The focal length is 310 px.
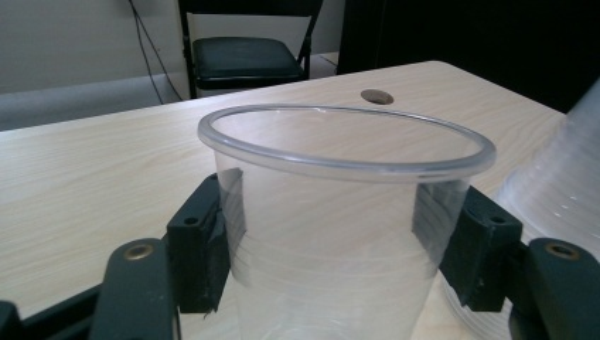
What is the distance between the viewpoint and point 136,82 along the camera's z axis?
4.741 feet

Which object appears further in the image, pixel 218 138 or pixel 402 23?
pixel 402 23

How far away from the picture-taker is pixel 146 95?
1.394 meters

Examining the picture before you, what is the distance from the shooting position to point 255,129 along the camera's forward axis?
0.106m

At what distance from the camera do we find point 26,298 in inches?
7.34

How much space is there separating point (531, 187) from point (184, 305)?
0.530ft

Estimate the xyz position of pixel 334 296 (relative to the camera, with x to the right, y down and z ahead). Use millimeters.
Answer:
(8, 28, 67)

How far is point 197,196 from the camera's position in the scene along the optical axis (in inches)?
3.29

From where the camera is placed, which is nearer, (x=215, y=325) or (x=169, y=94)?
(x=215, y=325)

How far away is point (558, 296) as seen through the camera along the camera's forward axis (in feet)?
0.171

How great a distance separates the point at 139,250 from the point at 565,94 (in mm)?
1109

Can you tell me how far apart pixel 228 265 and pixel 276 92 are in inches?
14.77

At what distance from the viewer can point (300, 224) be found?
0.061 m

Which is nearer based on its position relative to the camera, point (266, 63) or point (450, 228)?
point (450, 228)

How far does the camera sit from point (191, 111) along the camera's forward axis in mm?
373

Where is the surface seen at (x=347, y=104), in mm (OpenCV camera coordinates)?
(66, -92, 428)

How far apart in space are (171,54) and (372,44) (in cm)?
91.9

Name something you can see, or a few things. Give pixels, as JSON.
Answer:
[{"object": "single clear plastic cup", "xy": [340, 213]}]
